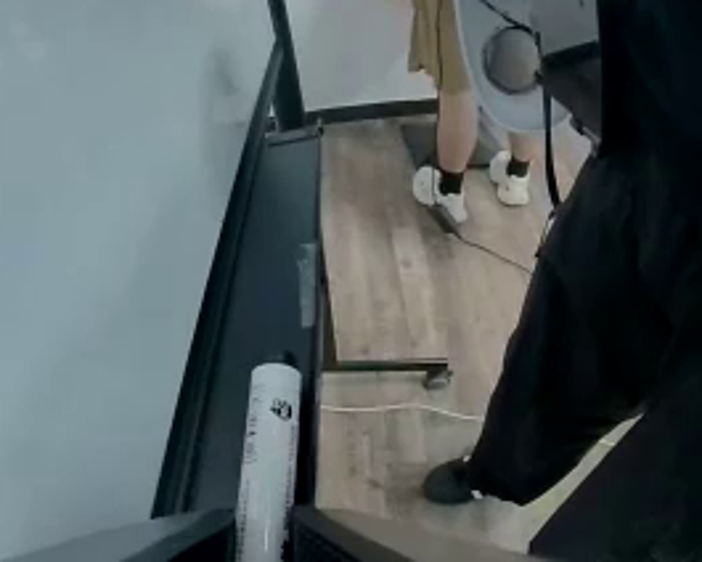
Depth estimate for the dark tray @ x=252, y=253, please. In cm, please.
20.0

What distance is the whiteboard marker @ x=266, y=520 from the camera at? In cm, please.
9.9

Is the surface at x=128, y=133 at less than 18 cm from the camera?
yes

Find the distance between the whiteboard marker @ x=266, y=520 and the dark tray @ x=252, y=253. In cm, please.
13.3

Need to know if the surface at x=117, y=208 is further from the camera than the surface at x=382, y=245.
no

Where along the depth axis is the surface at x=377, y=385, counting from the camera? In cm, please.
100.7

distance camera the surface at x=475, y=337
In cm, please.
109.9

